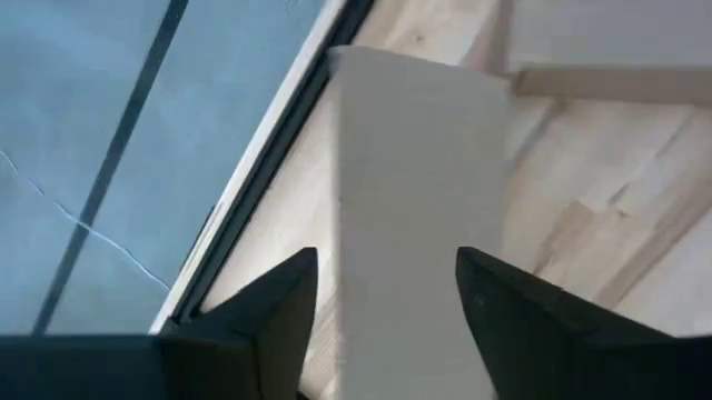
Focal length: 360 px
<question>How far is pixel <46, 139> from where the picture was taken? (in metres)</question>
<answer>1.538 metres.</answer>
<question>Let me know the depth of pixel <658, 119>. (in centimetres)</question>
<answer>29.2 centimetres.</answer>
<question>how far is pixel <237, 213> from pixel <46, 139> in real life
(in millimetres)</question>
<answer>1701 millimetres.</answer>
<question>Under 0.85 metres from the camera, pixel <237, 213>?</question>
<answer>Yes.</answer>
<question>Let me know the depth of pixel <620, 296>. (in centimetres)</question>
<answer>31.4 centimetres.</answer>
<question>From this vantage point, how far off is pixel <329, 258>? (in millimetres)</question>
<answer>380 millimetres.</answer>
